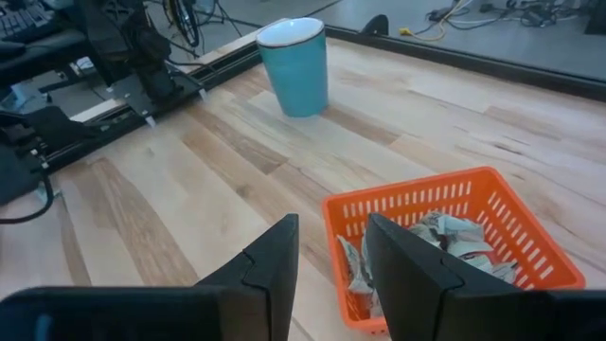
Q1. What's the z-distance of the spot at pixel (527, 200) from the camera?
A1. approx. 30.2 centimeters

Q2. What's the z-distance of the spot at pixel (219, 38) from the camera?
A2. approx. 334.7 centimeters

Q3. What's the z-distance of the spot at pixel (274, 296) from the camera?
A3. approx. 6.3 centimeters

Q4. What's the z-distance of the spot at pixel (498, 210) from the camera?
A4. approx. 26.1 centimeters

